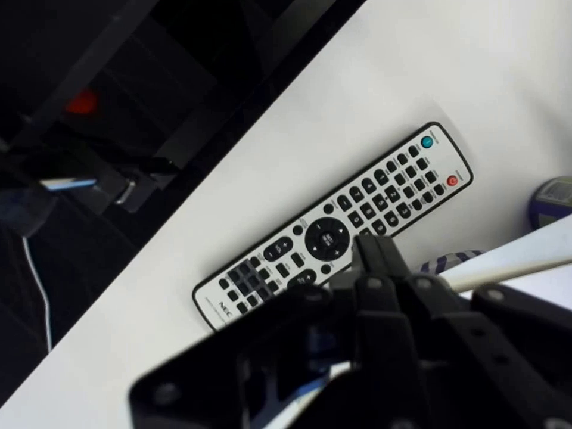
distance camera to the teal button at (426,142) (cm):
29.6
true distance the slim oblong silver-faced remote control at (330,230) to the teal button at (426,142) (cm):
8.9
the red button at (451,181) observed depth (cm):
29.9
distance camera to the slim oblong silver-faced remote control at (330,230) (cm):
30.5
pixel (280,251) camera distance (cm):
30.6
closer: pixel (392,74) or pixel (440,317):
pixel (440,317)
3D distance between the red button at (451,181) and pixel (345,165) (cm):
7.3
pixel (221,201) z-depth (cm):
30.8
